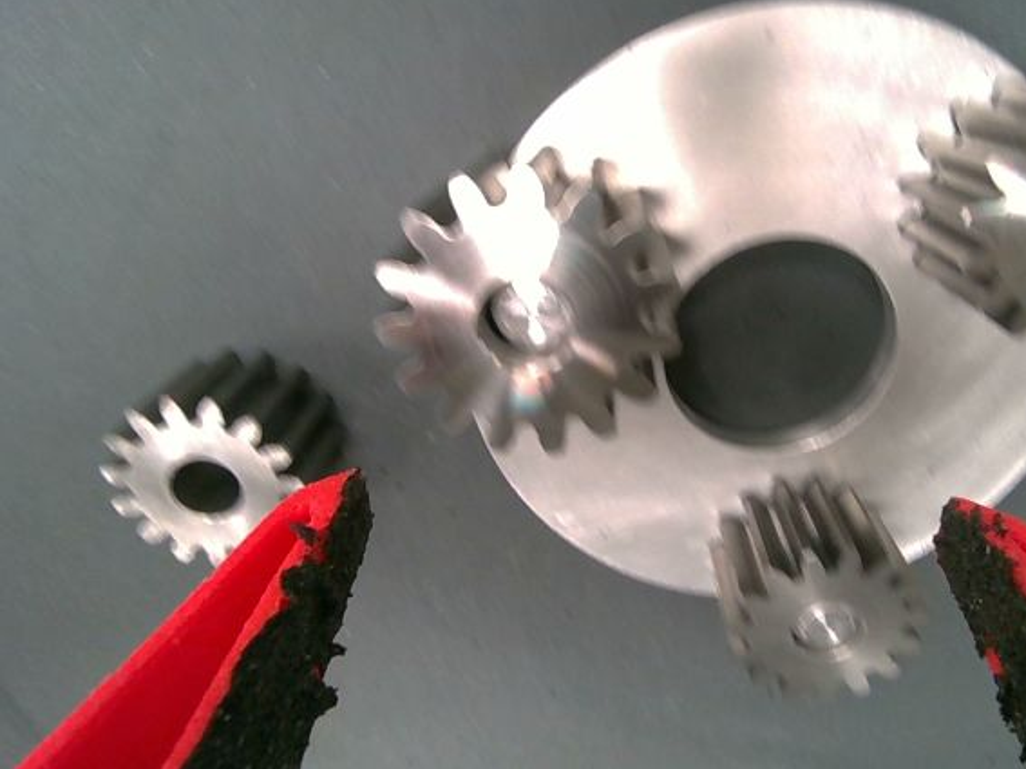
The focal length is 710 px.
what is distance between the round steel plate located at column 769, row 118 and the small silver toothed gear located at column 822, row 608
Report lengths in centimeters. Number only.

10.2

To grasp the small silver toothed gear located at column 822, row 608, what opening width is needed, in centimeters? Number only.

4.0

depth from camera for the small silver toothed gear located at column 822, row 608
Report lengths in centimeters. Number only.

14.9

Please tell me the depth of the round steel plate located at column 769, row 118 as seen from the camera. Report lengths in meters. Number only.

0.136

